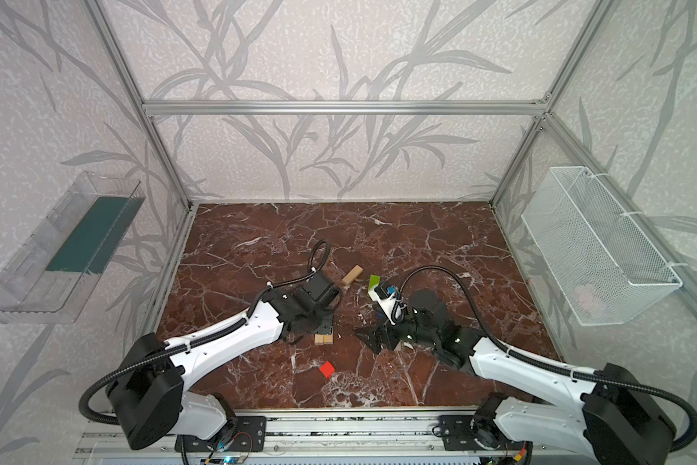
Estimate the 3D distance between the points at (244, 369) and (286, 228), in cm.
49.3
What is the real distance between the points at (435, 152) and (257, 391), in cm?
92.9
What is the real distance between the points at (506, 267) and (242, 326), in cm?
90.8
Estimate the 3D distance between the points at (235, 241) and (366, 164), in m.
0.535
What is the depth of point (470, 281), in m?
1.026
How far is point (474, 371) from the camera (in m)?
0.599
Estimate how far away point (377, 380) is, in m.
0.833
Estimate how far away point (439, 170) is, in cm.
118.8
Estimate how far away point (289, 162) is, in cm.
115.0
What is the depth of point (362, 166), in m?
1.169
